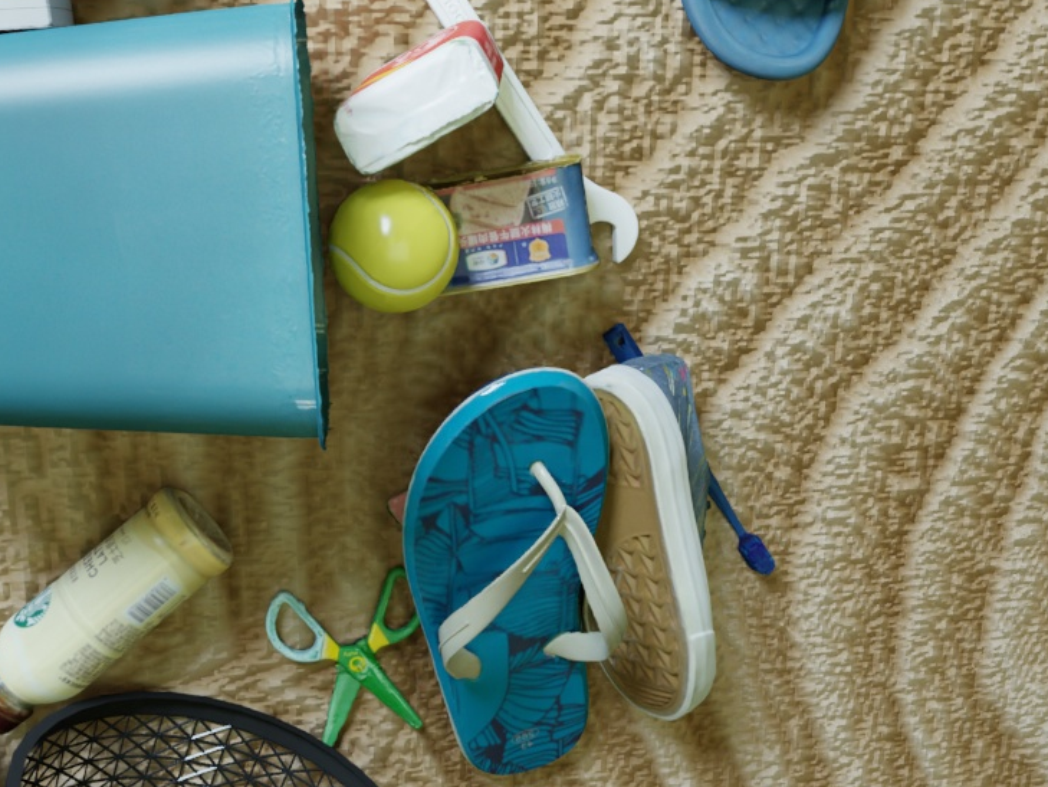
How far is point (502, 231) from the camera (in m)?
0.677
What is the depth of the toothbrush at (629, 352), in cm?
79.7
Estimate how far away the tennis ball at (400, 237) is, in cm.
65.6
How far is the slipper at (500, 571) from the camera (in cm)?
73.6
